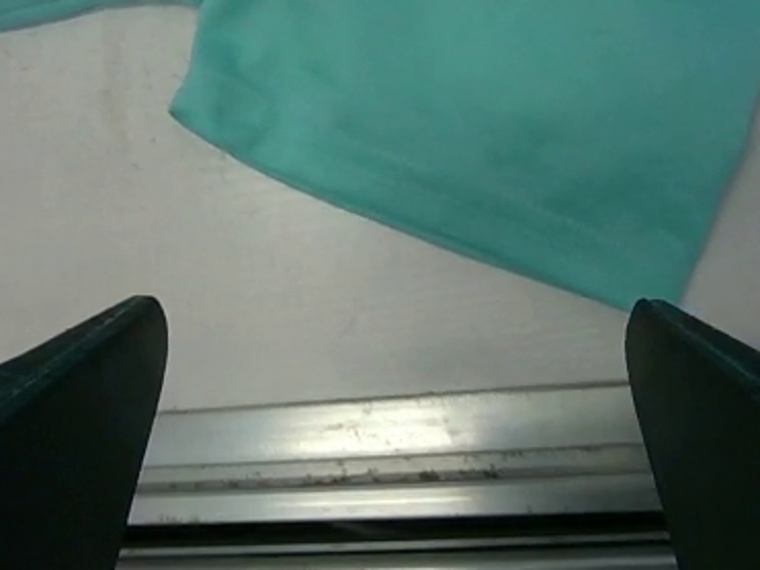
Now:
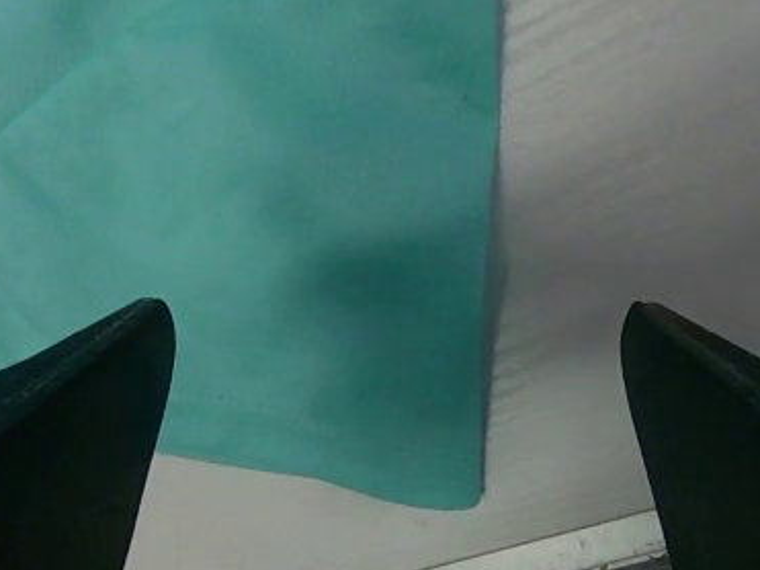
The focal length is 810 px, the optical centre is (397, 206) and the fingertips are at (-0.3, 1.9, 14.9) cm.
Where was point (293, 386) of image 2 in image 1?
[545, 176]
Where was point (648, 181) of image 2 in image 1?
out of view
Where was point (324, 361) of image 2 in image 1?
[582, 161]
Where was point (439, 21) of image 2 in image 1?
out of view
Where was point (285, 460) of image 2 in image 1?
[498, 247]
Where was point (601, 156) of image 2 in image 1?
out of view
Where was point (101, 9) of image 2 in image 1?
out of view
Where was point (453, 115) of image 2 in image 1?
out of view
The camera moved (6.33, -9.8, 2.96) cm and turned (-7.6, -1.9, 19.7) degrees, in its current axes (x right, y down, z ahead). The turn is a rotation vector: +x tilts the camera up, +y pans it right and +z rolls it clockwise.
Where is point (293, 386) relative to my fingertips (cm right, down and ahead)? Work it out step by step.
In image 1: (545, 176)
Lens distortion: small
Without the rotation = (545, 176) rotated by (7.6, 1.9, -19.7) degrees = (537, 14)
Parallax in y = 14 - 386 = -372 px
Pixels from centre = 14 - 206 = -192 px
Depth = (focal length * move down - pixels from centre * move ahead) / parallax = (810 * (-9.8) - (-192) * 2.96) / (-372) = (-7938 - (-568.32)) / (-372) = -7369.68 / (-372) = 19.8 cm
Right of the camera = (x - centre x) * depth / focal length = (293 - 397) * 19.8 / 810 = -2.5 cm
Down from the camera = (y - centre y) * depth / focal length = (386 - 206) * 19.8 / 810 = 4.4 cm
From the fingertips = (right, down, depth) - fingertips = (-2.5, 4.4, 19.8) - (-0.3, 1.9, 14.9) = (-2.2, 2.5, 4.9) cm
If I closed now, would that point be between the fingertips? no
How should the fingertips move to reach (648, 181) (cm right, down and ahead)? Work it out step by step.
In image 1: out of view, so can't triangulate
Depth: about 16.5 cm
Right of the camera = (x - centre x) * depth / focal length = (648 - 397) * 16.5 / 810 = 5.1 cm
Down from the camera = (y - centre y) * depth / focal length = (181 - 206) * 16.5 / 810 = -0.5 cm
From the fingertips = (right, down, depth) - fingertips = (5.1, -0.5, 16.5) - (-0.3, 1.9, 14.9) = (5.4, -2.4, 1.6) cm
If I closed now, would that point be between the fingertips? no
